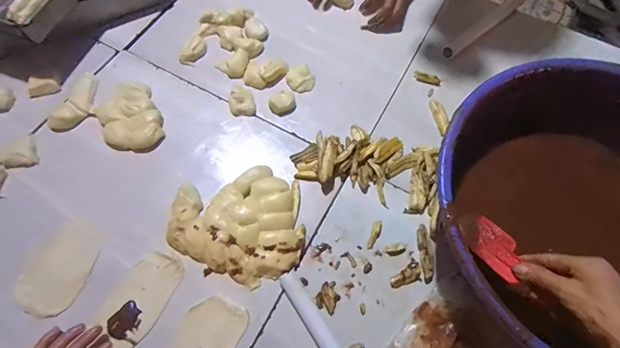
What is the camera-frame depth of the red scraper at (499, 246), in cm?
43.1
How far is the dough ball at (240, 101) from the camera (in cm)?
60.5
